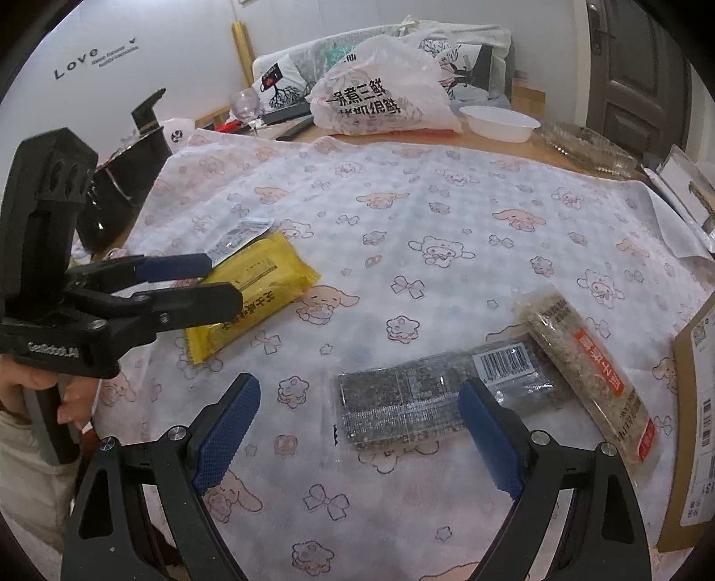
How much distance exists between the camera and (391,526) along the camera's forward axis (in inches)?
3.60

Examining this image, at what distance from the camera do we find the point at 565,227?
192 millimetres

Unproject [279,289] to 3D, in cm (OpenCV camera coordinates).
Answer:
(-4.9, -0.9, 17.2)

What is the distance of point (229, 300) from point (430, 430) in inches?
4.48

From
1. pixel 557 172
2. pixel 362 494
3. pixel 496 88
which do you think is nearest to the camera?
pixel 362 494

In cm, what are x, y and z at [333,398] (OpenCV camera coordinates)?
(-1.2, 4.9, 13.6)

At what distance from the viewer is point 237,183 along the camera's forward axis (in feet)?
1.15

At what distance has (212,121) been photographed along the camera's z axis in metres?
1.42

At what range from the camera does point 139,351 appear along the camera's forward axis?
17.6cm

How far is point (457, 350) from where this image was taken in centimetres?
14.3

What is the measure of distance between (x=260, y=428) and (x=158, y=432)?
0.08 m

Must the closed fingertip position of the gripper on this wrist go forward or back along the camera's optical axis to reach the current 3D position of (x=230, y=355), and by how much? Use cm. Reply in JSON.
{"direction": "forward", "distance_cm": 3.3}

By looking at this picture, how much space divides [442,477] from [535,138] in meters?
0.52

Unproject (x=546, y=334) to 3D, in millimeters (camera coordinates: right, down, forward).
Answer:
(102, 16, 121)

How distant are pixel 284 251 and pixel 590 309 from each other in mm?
225

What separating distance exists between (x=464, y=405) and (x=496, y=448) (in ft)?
0.11

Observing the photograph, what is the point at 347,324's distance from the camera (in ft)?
0.54

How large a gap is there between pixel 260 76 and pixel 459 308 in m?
2.23

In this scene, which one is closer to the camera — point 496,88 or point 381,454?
point 381,454

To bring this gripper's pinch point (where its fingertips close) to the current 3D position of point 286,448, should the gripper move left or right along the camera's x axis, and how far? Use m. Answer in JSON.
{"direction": "left", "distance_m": 0.036}

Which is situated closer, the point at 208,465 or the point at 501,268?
the point at 208,465

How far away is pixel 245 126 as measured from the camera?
0.59 meters

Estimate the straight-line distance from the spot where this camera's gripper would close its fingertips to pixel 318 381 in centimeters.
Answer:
2.6

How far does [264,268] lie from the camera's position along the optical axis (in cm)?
18.4

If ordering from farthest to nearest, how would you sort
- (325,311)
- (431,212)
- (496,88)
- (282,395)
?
(496,88), (431,212), (325,311), (282,395)

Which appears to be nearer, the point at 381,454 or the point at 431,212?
the point at 381,454

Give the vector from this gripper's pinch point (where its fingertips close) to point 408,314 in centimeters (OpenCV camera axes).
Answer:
(3.0, -3.0, 3.3)
